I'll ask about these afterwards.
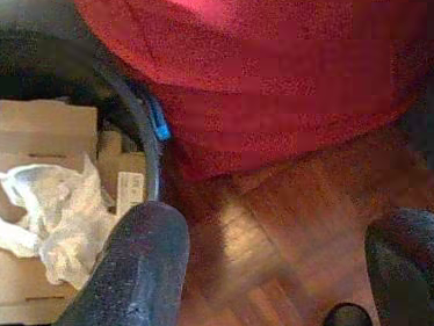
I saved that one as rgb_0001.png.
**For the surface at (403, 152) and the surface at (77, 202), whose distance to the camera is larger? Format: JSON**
{"value": "surface at (403, 152)"}

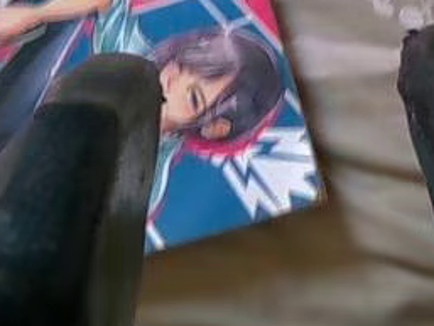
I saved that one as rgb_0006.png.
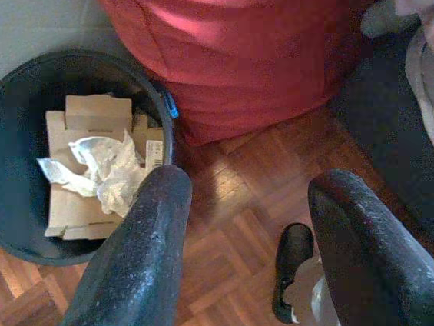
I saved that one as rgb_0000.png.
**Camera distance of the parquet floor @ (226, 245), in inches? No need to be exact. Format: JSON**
{"value_in": 26}

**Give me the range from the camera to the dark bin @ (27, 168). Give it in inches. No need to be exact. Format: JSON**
{"value_in": 21}

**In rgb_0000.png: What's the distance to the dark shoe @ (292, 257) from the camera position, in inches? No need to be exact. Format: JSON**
{"value_in": 24}

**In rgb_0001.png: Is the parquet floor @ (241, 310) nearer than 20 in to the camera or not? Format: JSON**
{"value": false}

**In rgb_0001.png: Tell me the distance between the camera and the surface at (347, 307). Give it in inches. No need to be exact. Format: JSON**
{"value_in": 24}

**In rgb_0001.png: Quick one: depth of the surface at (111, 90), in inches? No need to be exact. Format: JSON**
{"value_in": 19}

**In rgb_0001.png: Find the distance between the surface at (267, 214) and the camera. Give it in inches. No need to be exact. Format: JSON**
{"value_in": 26}

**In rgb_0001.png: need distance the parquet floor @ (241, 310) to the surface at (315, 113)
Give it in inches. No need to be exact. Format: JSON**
{"value_in": 11}

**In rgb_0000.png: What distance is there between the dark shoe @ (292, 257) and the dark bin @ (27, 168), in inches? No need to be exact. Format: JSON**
{"value_in": 20}

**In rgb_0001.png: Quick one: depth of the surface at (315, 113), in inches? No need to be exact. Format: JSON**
{"value_in": 21}

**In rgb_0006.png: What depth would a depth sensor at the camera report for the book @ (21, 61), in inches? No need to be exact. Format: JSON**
{"value_in": 11}

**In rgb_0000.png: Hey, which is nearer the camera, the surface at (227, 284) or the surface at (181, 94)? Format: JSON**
{"value": "surface at (181, 94)"}

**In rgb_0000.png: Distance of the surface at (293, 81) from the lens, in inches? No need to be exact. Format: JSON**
{"value_in": 21}

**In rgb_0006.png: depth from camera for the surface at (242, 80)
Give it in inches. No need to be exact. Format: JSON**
{"value_in": 10}

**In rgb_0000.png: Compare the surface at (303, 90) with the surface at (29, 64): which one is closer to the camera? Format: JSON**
{"value": "surface at (29, 64)"}

